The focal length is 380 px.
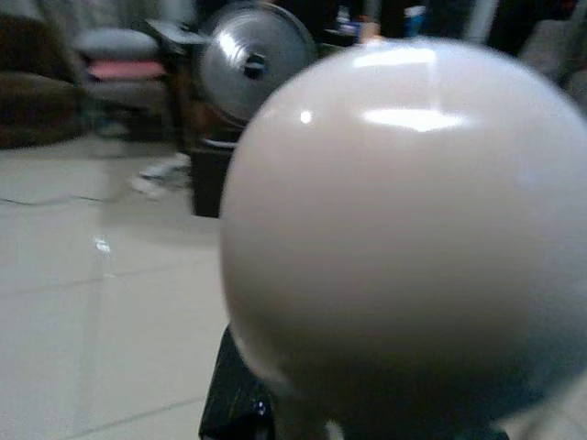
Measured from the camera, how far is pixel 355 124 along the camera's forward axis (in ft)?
0.222

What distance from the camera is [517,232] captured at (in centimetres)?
6.1

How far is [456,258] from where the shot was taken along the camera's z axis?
6.1 centimetres

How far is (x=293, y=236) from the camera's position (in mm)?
69

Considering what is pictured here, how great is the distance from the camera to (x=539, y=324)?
2.56 inches

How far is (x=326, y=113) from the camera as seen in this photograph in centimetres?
7.2

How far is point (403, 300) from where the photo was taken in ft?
0.204

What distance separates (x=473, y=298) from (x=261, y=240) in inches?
1.55

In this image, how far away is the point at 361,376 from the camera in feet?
0.233

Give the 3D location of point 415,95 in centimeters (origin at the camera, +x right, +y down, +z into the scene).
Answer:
(2.2, -2.4, 6.9)

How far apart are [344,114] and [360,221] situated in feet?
0.070

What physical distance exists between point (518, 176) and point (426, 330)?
0.100 feet

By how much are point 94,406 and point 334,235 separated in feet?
3.124

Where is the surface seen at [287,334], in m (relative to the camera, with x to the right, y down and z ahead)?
(-0.002, 0.022, 0.074)

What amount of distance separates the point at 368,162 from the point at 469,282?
0.026 m

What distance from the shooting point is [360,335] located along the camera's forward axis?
0.066 meters

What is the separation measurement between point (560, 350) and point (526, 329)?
1.2 centimetres

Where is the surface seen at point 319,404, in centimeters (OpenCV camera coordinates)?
(0.5, 4.1, 8.3)
